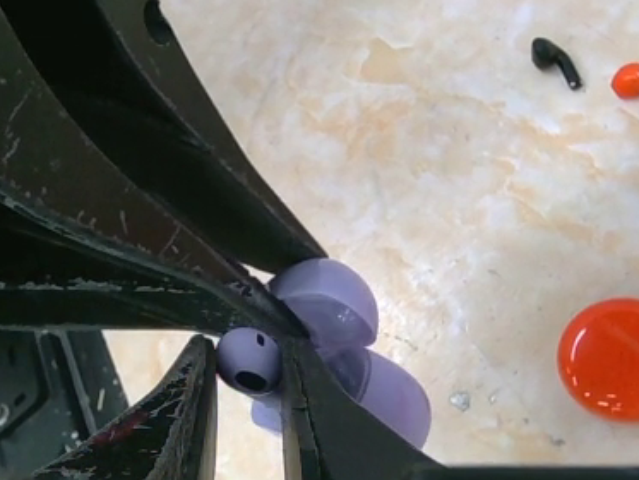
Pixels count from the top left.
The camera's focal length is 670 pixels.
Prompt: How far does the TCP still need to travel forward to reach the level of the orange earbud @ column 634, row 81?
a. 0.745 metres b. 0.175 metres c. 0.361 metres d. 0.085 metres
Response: b.

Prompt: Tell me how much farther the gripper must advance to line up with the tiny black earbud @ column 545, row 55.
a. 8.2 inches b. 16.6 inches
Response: a.

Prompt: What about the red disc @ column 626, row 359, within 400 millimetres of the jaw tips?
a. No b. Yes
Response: b.

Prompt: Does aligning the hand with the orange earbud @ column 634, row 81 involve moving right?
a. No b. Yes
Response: b.

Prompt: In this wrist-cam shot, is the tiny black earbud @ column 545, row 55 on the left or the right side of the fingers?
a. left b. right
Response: b.

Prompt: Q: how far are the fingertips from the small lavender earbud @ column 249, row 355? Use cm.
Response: 1.2 centimetres

